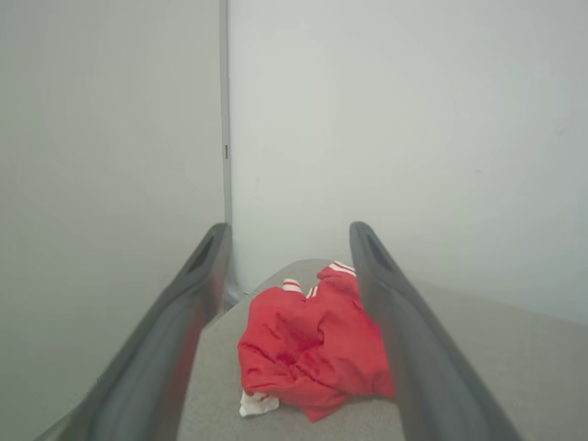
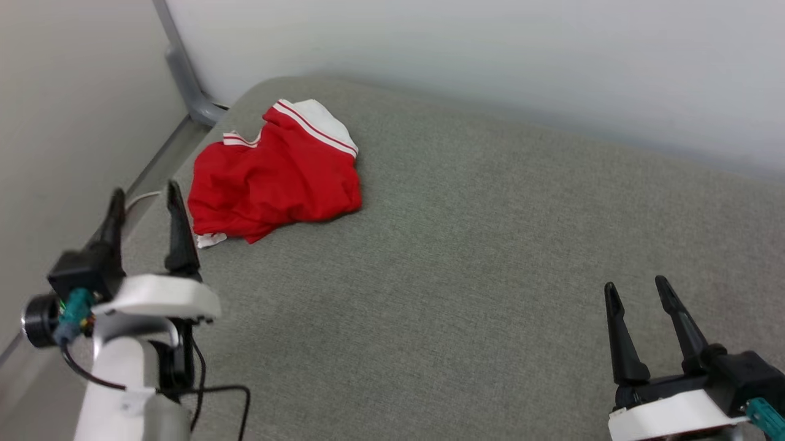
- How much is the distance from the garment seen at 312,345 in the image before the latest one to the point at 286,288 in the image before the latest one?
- 9.8 cm
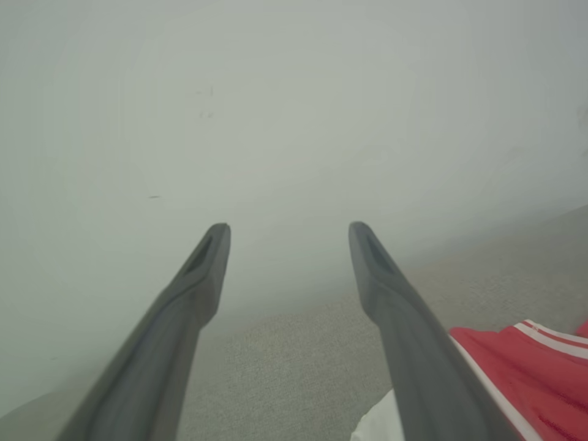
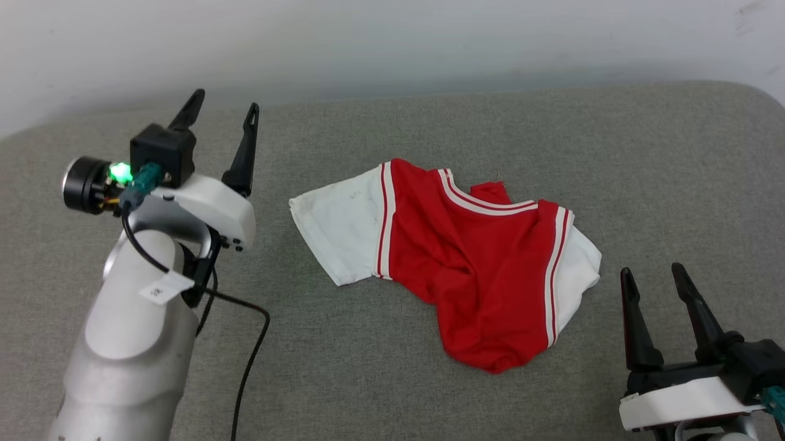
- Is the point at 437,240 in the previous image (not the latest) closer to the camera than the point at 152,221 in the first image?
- Yep
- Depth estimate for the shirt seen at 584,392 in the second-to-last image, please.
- 20.5 cm
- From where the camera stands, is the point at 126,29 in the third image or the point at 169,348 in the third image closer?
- The point at 169,348 in the third image
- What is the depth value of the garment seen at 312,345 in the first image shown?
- 30.0 cm
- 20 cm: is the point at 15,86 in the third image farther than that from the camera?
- Yep
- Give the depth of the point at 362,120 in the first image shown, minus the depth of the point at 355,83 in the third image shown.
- 19.1 cm
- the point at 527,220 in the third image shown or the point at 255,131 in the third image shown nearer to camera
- The point at 255,131 in the third image shown
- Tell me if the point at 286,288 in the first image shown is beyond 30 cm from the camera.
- Yep
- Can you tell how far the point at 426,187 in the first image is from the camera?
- 60.1 cm
